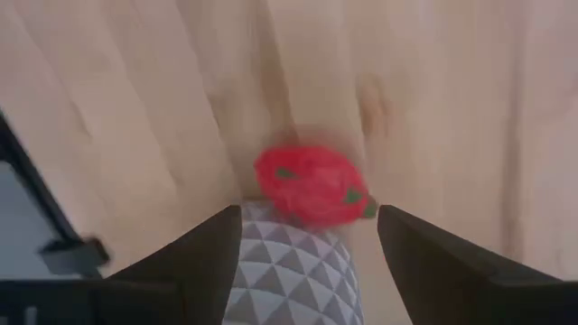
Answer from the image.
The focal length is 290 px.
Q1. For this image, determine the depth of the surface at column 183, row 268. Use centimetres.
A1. roughly 6.1cm

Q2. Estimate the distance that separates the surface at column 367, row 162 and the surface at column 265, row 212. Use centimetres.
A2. roughly 7.8cm

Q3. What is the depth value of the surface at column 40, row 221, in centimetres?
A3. roughly 25.0cm

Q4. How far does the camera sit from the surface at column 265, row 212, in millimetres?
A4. roughly 183mm

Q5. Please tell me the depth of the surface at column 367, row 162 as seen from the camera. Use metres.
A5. roughly 0.202m

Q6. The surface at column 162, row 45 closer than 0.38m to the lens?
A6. yes

